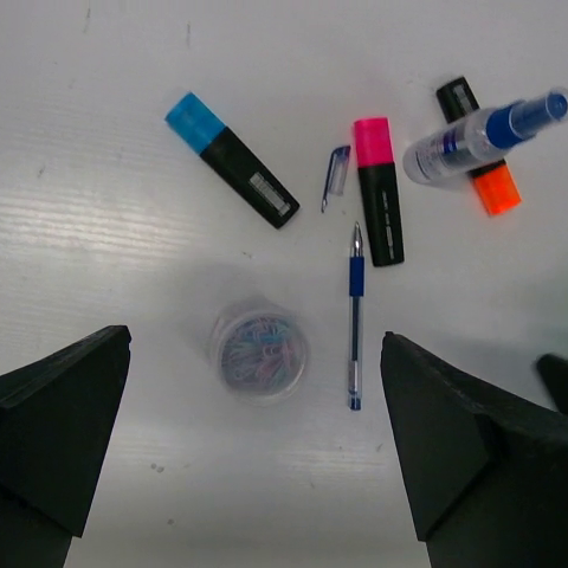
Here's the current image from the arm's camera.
For alignment with the white bottle, is a left correction of the hand required? Return a boolean.
=> False
Which side of the fingers is the blue pen cap seen at column 191, row 118 on, and how far over? [millimetres]
=> 47 mm left
I'd like the distance from the camera to the white bottle. [millimetres]
=> 265 mm
